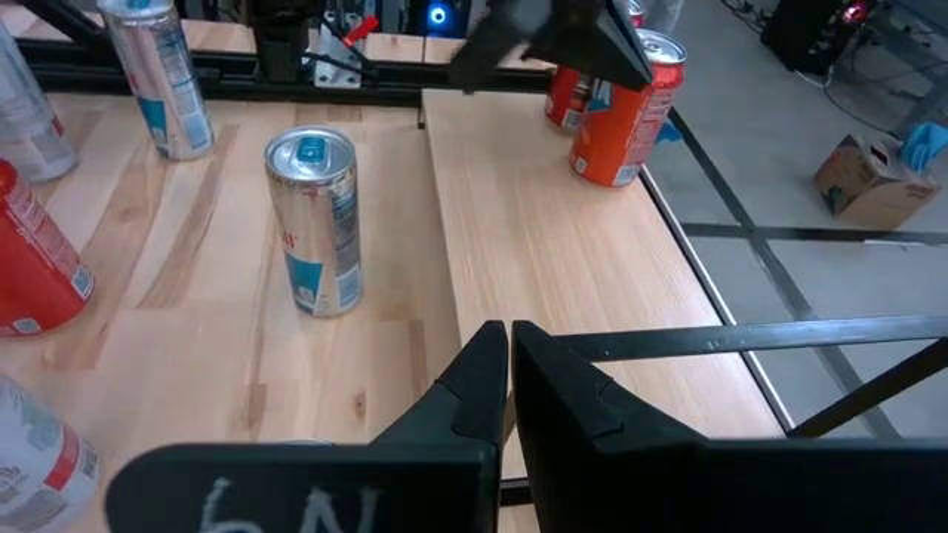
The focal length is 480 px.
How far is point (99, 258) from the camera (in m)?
0.370
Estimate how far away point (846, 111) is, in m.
2.609
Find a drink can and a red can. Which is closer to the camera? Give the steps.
Drink can: at (311, 154), depth ≈ 28.0 cm
Red can: at (624, 117), depth ≈ 38.3 cm
Compare the depths: 28.0 < 38.3
Closer to the camera: drink can
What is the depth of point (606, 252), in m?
0.386
